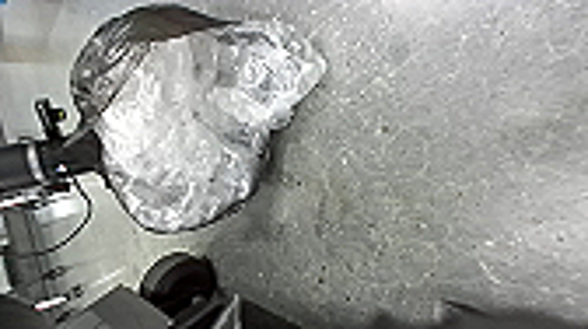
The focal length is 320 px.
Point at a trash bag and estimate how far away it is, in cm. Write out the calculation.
Location: (190, 82)
Opposite edges: (85, 45), (261, 153)
Apparent span = √((261 − 85)² + (153 − 45)²) = 206 px
True span ≈ 22.6 cm
Depth = focal length × true span ÷ apparent span = 320 × 22.6 ÷ 206 = 35.1 cm
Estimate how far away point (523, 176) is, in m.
0.27
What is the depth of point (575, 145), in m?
0.24
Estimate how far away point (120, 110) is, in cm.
33.5
